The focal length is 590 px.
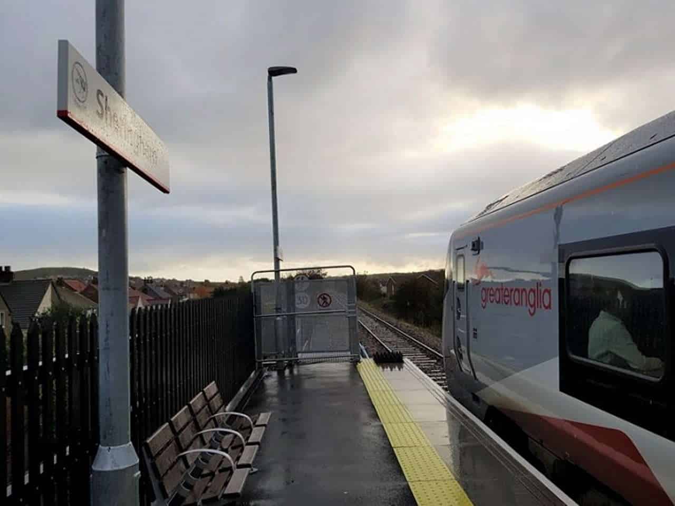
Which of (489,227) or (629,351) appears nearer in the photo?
(629,351)

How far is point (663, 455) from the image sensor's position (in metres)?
3.72

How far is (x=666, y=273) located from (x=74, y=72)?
357cm

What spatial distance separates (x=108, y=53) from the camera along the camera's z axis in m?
3.49

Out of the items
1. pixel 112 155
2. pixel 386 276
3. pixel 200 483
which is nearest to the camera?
pixel 112 155

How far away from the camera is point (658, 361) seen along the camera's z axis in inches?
151

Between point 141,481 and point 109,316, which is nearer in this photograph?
point 109,316

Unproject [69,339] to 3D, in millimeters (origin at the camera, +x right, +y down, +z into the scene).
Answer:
(-1801, 577, 3930)

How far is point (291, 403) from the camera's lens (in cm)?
897

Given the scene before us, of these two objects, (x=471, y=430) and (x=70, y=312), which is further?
(x=471, y=430)

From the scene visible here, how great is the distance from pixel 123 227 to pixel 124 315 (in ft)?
1.78

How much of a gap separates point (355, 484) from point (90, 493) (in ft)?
7.77

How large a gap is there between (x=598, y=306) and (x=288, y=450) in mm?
3619

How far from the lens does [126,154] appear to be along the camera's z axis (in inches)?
125

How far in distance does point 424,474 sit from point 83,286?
20.0m

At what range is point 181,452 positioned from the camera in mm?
4938

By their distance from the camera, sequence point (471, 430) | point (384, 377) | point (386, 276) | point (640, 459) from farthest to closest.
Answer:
point (386, 276) > point (384, 377) > point (471, 430) > point (640, 459)

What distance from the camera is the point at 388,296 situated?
220 feet

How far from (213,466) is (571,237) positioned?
367cm

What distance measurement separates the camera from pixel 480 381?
25.1 feet

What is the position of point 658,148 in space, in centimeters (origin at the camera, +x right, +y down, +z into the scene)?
(218, -71, 398)

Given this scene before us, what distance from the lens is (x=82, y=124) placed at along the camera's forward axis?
2543 mm

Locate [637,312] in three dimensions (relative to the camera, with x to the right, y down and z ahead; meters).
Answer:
(2.09, 0.41, 4.07)
